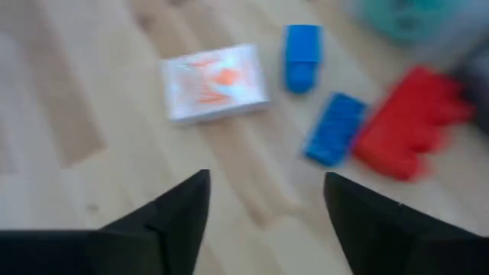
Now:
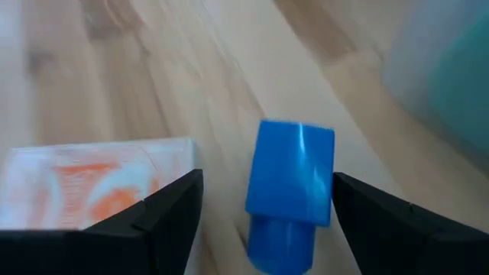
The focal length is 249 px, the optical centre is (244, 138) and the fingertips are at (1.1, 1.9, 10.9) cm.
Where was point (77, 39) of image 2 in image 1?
[162, 6]
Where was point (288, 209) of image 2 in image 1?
[304, 58]
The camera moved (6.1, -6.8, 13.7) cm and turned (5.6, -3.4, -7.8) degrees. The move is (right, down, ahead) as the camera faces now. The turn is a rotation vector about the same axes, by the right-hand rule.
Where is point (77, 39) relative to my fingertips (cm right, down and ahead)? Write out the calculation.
In image 1: (162, 6)
Lens distortion: small
Without the rotation = (162, 6) rotated by (-5.6, 3.4, 7.8) degrees = (197, 29)
Shift in x = 197 - 77 = 120 px
Pixels from centre = 197 - 244 = -47 px
Depth = (focal length × move right - pixels from centre × move ahead) / shift = (249 × 6.1 - (-47) × 13.7) / 120 = (1518.9 - (-643.9)) / 120 = 2162.8 / 120 = 18.0 cm
Right of the camera ≈ -12.2 cm
Down from the camera ≈ -7.3 cm
Offset = (right, down, depth) - fingertips = (-12.2, -7.3, 18.0) - (1.1, 1.9, 10.9) = (-13.3, -9.2, 7.1) cm
Between the fingers? no
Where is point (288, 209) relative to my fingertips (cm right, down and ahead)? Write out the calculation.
In image 1: (304, 58)
Lens distortion: small
Without the rotation = (304, 58) rotated by (-5.6, 3.4, 7.8) degrees = (327, 93)
Shift in y = 93 - 209 = -116 px
Pixels from centre = 93 - 138 = -45 px
Depth = (focal length × move down - pixels from centre × move ahead) / shift = (249 × (-6.8) - (-45) × 13.7) / (-116) = (-1693.2 - (-616.5)) / (-116) = -1076.7 / (-116) = 9.3 cm
Right of the camera = (x - centre x) × depth / focal length = (288 - 244) × 9.3 / 249 = 1.6 cm
Down from the camera = (y - centre y) × depth / focal length = (209 - 138) × 9.3 / 249 = 2.7 cm
Offset = (right, down, depth) - fingertips = (1.6, 2.7, 9.3) - (1.1, 1.9, 10.9) = (0.5, 0.8, -1.6) cm
Between the fingers? yes
